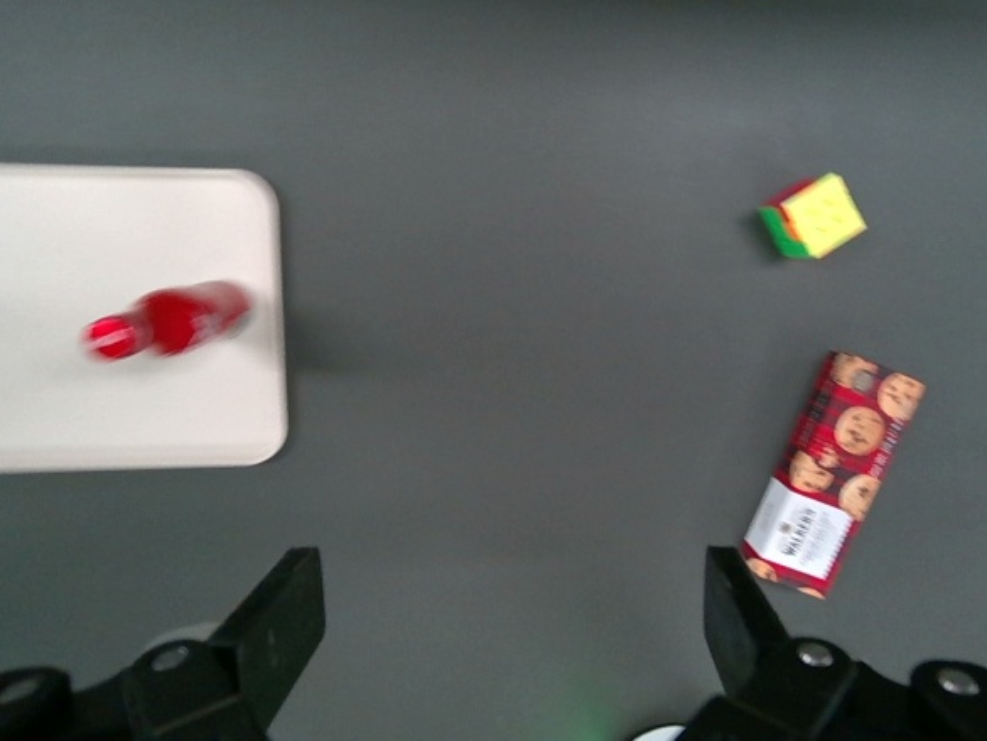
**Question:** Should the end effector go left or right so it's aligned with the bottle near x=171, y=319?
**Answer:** left

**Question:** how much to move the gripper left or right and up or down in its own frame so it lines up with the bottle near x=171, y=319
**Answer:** left by 25.4 cm and up by 2.7 cm

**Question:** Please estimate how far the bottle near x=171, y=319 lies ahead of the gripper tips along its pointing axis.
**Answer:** 29.8 cm

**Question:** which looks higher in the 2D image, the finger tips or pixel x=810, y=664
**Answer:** the finger tips

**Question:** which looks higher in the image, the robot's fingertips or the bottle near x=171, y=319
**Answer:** the bottle near x=171, y=319

